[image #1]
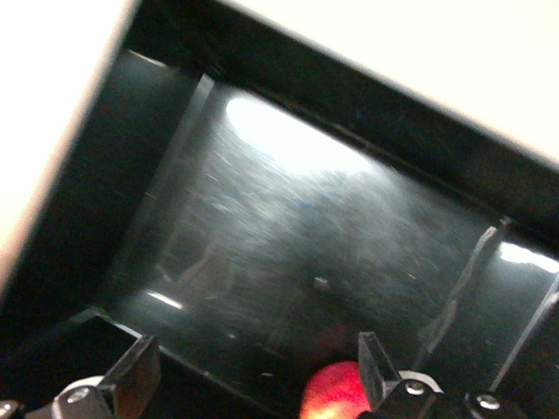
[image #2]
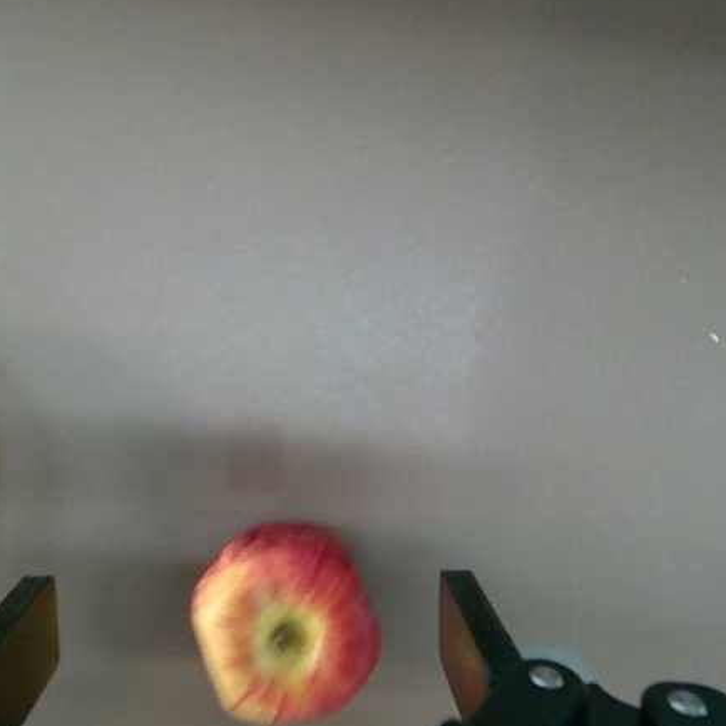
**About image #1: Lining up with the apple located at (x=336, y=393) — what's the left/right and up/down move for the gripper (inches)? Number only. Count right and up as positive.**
(1.8, -2.3)

